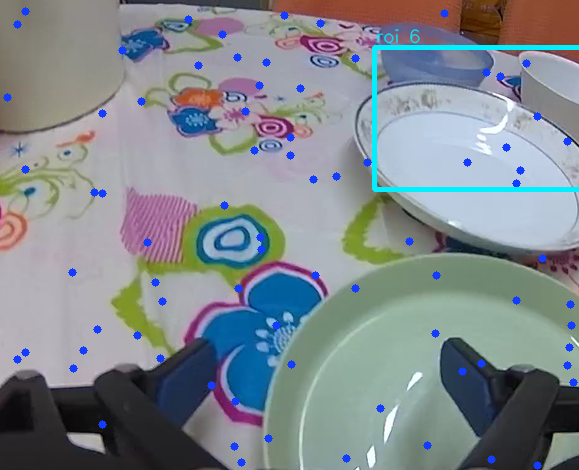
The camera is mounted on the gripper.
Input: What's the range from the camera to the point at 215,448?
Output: The point at 215,448 sits 15.9 cm from the camera.
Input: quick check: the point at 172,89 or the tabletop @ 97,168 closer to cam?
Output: Comparing the point at 172,89 and the tabletop @ 97,168, the smaller distance from the camera belongs to the tabletop @ 97,168.
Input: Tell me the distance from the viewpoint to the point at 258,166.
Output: The distance from the camera to the point at 258,166 comes out to 28.0 cm.
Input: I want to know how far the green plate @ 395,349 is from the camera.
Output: The distance between the lens and the green plate @ 395,349 is 18.7 cm.
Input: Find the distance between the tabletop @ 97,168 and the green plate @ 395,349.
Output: A string stretched from the tabletop @ 97,168 to the green plate @ 395,349 would measure 20.3 cm.
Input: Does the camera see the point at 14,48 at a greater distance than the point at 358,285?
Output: Yes
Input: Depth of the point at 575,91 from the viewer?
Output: The camera sees the point at 575,91 at a depth of 36.4 cm.
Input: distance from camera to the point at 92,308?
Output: Seen from the camera, the point at 92,308 lies at a depth of 19.8 cm.
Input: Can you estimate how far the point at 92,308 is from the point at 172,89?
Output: A straight line from the point at 172,89 to the point at 92,308 would be 20.5 cm long.
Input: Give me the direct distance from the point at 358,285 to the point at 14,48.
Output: Measured point to point, the point at 358,285 and the point at 14,48 are 26.2 cm apart.
